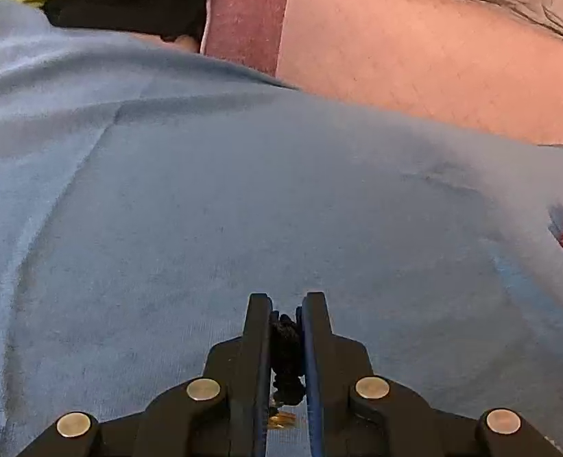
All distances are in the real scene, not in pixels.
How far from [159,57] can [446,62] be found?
15.77 inches

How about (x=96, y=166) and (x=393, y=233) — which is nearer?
(x=96, y=166)

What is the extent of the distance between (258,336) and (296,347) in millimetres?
15

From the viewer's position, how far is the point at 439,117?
59.0 cm

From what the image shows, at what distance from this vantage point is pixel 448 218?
1.215 ft

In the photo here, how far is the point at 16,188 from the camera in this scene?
0.265 m

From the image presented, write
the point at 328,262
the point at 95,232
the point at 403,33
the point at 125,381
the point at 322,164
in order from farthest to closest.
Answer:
the point at 403,33, the point at 322,164, the point at 328,262, the point at 95,232, the point at 125,381

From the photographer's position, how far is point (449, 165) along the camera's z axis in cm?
45.9

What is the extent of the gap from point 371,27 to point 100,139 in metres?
0.391

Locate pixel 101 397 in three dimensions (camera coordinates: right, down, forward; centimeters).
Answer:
(-8.9, 8.5, 18.3)

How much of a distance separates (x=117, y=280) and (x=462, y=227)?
0.970 ft

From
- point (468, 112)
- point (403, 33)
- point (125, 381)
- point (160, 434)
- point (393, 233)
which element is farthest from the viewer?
point (468, 112)

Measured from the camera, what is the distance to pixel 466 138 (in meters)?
0.546

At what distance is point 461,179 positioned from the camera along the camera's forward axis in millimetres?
436

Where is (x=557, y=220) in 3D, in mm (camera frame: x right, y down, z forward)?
(325, -4, 420)

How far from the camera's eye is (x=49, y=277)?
0.224 meters

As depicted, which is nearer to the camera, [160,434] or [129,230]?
[160,434]

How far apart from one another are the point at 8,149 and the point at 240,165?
20.2cm

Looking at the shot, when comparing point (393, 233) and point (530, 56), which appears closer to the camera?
point (393, 233)

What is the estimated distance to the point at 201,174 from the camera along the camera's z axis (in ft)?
1.107

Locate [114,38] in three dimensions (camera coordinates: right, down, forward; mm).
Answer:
(-204, -226, 443)

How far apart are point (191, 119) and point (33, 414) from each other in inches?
12.22

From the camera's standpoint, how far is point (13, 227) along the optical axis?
0.240m
